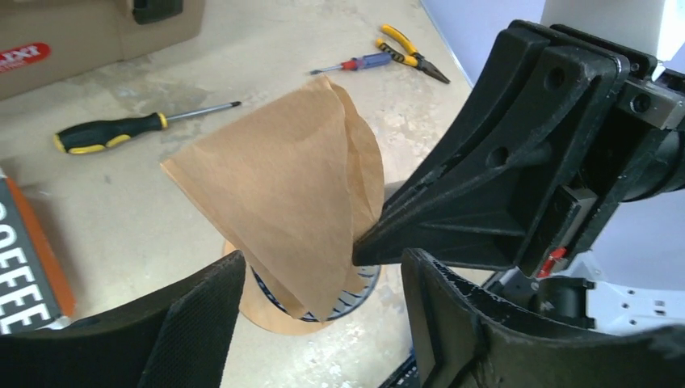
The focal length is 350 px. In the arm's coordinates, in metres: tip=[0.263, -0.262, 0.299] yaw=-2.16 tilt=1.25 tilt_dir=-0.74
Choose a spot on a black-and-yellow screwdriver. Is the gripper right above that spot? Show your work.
Black-and-yellow screwdriver: pixel (94, 137)
Going straight down, the gripper lands at: (329, 254)
Gap right in the picture ≈ -0.162 m
Gap up in the picture ≈ 0.154 m
Picture right, in the arm's axes = (cos(yaw), sin(yaw)) = (cos(-2.16), sin(-2.16)) = (-0.556, -0.831)
Picture up, in the arm's axes = (-sin(yaw), cos(yaw)) = (0.831, -0.556)
Move = gap right * picture right + gap up * picture up = -0.162 * (-0.556, -0.831) + 0.154 * (0.831, -0.556) = (0.218, 0.049) m
Target = tip + move = (0.263, -0.262) + (0.218, 0.049) = (0.481, -0.213) m
Length of the move = sqrt(0.218^2 + 0.049^2) = 0.223 m
Lined up (within 0.02 m)? 0.223 >= 0.02, so no
